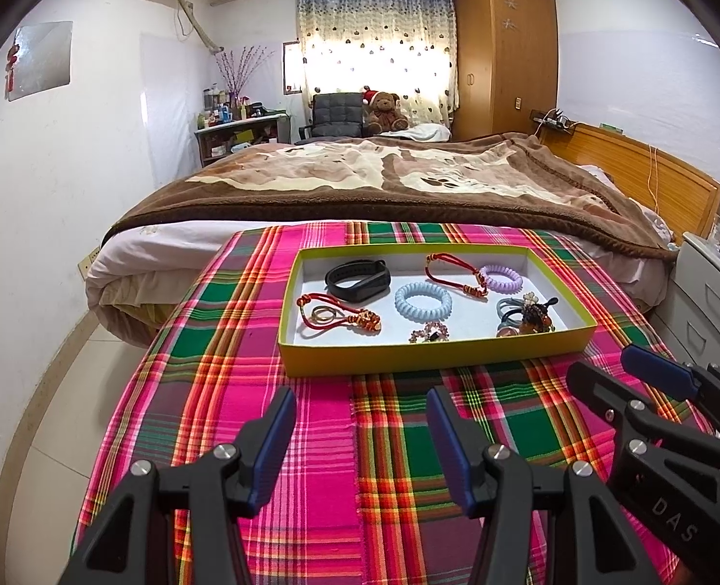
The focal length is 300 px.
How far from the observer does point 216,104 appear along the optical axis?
2012mm

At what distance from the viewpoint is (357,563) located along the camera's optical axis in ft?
0.352

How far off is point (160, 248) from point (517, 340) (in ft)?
2.093

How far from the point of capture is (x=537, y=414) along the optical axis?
180 mm

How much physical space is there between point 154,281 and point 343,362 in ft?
1.870

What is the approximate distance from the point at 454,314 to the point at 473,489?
0.223 meters

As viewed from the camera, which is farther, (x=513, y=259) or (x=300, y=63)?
(x=300, y=63)

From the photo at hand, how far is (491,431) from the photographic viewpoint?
175mm

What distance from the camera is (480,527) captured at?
0.119 m

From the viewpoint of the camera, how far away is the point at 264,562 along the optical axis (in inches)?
4.10

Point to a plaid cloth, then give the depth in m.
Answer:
(316, 469), 0.156 m

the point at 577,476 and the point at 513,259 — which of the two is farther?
the point at 513,259

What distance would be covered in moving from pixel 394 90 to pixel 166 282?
2.513 m

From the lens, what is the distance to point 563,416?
0.574ft

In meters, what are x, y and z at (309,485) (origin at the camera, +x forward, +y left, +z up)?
(0.147, 0.030, -0.112)

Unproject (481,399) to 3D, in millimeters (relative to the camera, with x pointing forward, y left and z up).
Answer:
(196, -89, -77)

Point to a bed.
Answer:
(413, 186)

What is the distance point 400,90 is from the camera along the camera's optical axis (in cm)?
218.9

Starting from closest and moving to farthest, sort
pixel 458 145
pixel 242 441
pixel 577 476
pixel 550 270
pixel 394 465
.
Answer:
1. pixel 577 476
2. pixel 242 441
3. pixel 394 465
4. pixel 550 270
5. pixel 458 145
